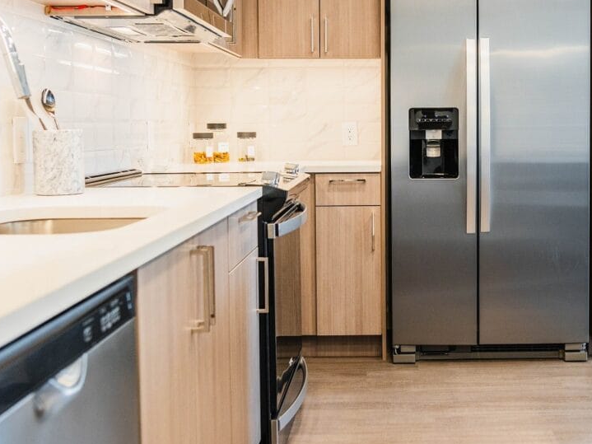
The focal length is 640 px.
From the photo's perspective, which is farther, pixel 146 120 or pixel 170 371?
pixel 146 120

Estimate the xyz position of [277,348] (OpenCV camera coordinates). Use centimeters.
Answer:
(-5, 41, 223)

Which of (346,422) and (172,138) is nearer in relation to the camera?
(346,422)

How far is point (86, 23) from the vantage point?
2287 millimetres

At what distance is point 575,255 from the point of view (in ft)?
9.44

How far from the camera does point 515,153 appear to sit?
2852mm

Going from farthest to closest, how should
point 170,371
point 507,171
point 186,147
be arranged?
1. point 186,147
2. point 507,171
3. point 170,371

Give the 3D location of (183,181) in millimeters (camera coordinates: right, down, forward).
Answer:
(-378, -146, 2327)

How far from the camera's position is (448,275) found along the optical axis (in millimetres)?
2986

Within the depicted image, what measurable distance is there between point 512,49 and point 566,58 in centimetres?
26

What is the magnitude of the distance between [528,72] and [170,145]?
1.76 meters

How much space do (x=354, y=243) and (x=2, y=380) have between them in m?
2.42

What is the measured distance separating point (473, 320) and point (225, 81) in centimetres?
185

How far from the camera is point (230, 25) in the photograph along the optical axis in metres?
3.04

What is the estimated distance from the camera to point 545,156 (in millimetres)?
2835

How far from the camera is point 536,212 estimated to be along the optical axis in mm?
2880

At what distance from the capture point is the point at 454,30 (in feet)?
9.34

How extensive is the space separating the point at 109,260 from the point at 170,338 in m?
0.38

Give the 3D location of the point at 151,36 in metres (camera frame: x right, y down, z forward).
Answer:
(-0.57, -0.75, 2.66)

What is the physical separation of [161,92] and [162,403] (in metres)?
2.11

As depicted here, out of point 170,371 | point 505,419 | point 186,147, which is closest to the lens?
point 170,371

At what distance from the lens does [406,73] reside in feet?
9.54
